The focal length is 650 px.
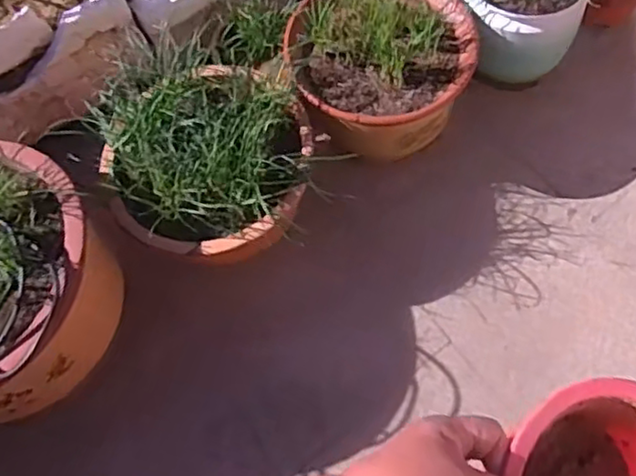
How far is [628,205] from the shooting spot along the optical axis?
1.40 m

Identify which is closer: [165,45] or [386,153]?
[165,45]

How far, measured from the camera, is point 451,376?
130.5 centimetres

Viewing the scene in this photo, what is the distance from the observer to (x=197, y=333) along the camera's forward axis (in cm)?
135.1

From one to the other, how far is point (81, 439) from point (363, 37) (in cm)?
90.9

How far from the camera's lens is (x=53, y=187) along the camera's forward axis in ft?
3.73

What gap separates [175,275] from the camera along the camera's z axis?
1.37 m

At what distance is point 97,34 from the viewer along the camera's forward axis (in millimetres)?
1379

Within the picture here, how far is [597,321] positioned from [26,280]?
1054 millimetres

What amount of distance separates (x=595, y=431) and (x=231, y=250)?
780 mm

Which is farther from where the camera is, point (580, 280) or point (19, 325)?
point (580, 280)

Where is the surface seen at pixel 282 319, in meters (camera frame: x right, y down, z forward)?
(-0.065, 0.152, 1.340)

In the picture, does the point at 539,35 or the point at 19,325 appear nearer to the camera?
the point at 19,325

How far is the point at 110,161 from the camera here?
48.80 inches

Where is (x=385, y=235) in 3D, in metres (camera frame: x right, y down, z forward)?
(0.153, -0.013, 1.422)

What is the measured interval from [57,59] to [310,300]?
0.73 m

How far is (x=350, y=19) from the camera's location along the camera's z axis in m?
1.27

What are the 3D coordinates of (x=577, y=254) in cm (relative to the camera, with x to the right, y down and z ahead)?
(56.0, 3.1, 137.2)

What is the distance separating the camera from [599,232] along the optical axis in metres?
1.38

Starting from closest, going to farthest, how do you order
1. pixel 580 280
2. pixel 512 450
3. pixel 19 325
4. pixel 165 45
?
pixel 512 450, pixel 19 325, pixel 165 45, pixel 580 280

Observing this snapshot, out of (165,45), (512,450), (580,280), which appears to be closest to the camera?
(512,450)

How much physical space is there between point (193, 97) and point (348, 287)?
0.49m

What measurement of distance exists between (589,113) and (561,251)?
444 mm
